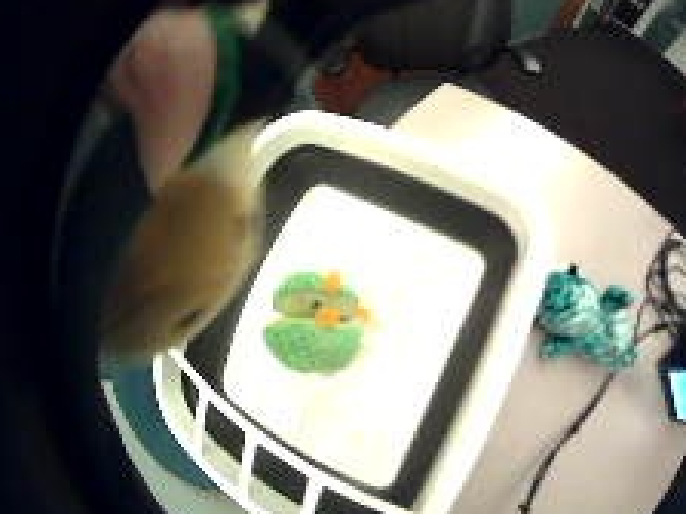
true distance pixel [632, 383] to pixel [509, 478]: 228 millimeters
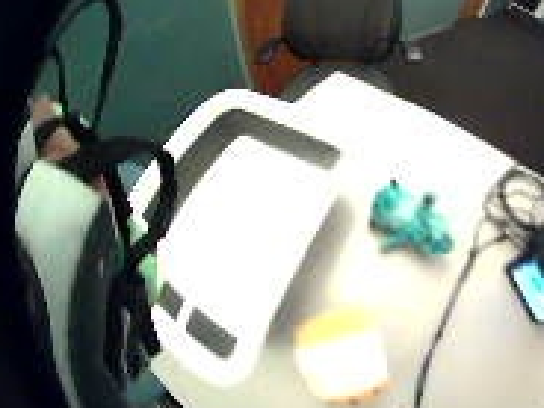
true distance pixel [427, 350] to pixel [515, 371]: 162 millimeters
